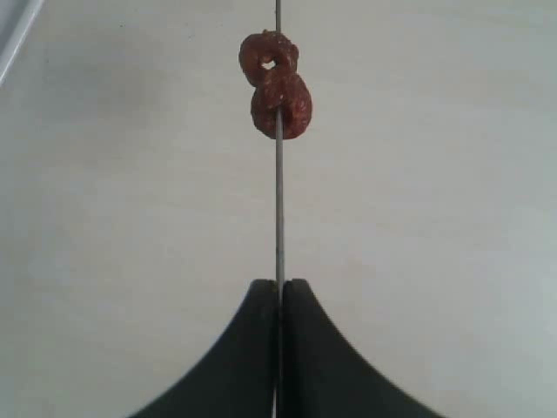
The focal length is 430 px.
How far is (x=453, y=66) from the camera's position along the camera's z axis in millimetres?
266

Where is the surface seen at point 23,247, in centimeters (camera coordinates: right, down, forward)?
(-14.2, 3.1, 24.2)

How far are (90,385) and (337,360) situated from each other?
208 millimetres

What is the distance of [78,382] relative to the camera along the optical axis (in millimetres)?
236

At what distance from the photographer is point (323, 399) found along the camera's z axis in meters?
0.065

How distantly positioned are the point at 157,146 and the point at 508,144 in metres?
0.210

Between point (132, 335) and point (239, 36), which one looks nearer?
point (132, 335)

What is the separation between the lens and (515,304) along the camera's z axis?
0.251 metres

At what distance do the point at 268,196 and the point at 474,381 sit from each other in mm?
157

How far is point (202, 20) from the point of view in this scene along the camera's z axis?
26.2 centimetres

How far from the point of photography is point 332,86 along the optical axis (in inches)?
10.28

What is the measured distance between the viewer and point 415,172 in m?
0.257

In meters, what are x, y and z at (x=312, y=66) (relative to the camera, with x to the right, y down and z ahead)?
(0.021, -0.077, 0.262)

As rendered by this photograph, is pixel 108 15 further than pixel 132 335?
Yes

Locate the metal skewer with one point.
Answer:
(278, 200)

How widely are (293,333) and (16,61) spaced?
0.250 meters

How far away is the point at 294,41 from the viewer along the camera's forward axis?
26.4 cm
